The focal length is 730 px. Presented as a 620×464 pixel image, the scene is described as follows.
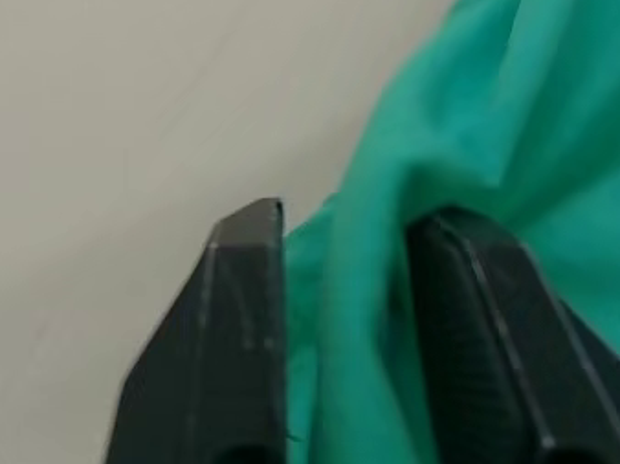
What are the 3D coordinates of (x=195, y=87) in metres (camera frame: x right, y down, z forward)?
(-0.042, -0.053, 0.258)

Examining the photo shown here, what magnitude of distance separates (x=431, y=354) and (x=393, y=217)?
0.016 metres

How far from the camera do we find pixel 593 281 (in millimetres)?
99

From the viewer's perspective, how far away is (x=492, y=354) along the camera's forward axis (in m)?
0.066

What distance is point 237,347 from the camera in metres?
0.065

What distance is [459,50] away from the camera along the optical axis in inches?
3.82

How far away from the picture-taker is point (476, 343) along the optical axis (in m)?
0.069

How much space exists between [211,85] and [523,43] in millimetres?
176

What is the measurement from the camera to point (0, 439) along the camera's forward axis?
0.671ft

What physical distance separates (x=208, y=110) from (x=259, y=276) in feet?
0.617

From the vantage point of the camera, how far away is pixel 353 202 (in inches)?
3.30

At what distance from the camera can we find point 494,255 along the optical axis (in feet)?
0.240

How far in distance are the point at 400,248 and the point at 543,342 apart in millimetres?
21

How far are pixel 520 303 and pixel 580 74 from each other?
47 millimetres

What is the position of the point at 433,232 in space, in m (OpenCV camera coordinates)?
(0.013, 0.000, 0.078)

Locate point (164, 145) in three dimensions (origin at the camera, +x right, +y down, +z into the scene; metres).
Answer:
(-0.051, -0.030, 0.247)

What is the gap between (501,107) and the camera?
91mm

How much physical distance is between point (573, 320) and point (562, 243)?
0.117 ft
